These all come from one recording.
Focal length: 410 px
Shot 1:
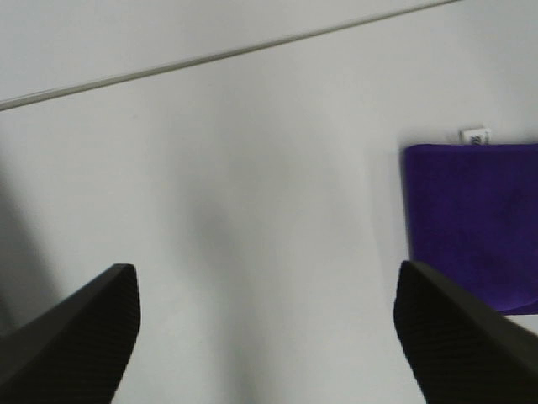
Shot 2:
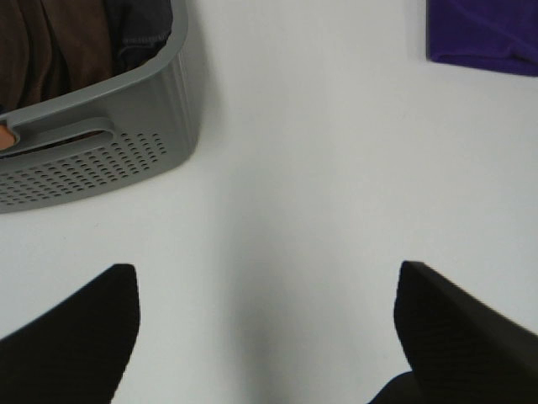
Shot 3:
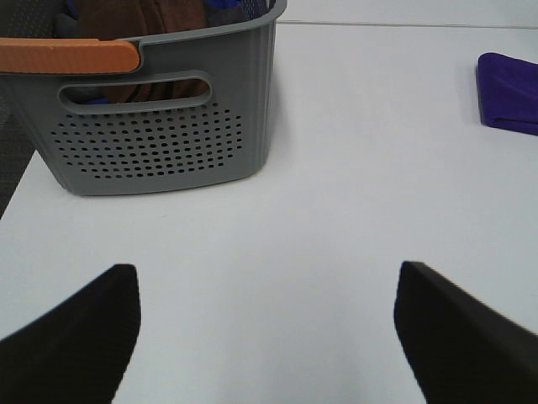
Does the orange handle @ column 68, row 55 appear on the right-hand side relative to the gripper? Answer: no
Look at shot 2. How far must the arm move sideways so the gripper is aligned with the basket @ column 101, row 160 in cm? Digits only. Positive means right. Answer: -13.7
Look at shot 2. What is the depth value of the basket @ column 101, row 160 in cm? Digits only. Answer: 35.3
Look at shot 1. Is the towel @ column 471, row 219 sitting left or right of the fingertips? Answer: right
